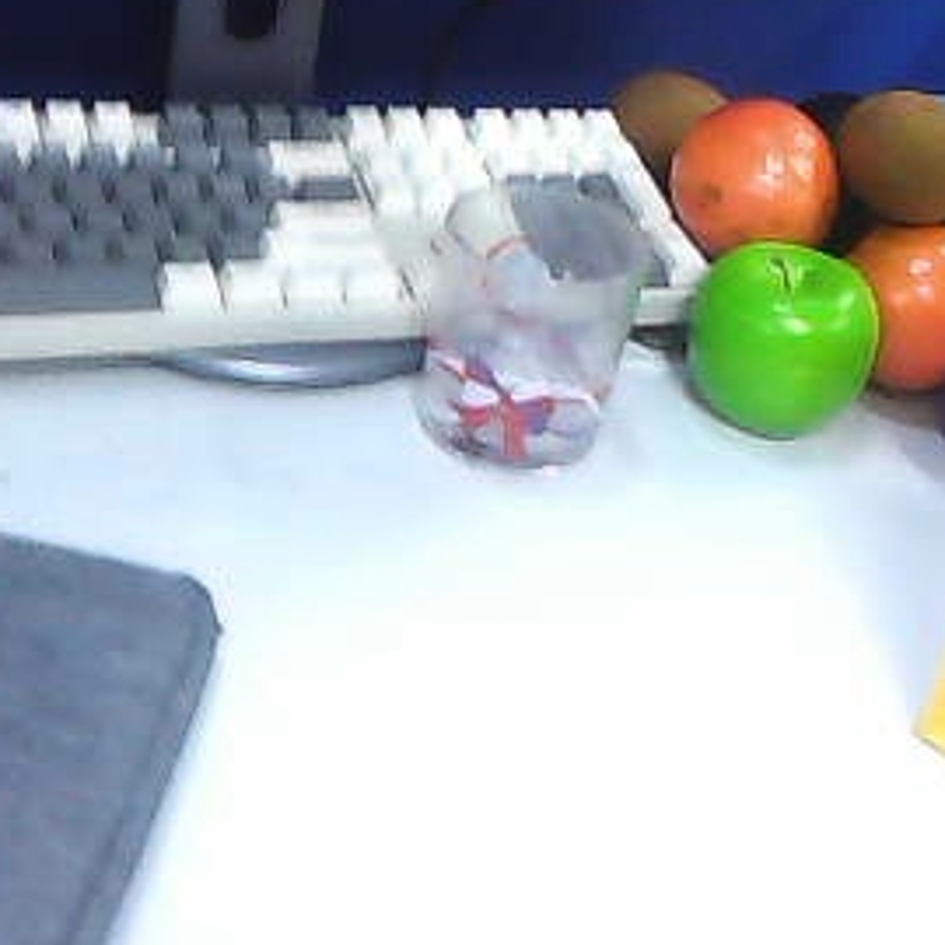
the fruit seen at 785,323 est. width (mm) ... 79
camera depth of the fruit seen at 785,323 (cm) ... 64.8
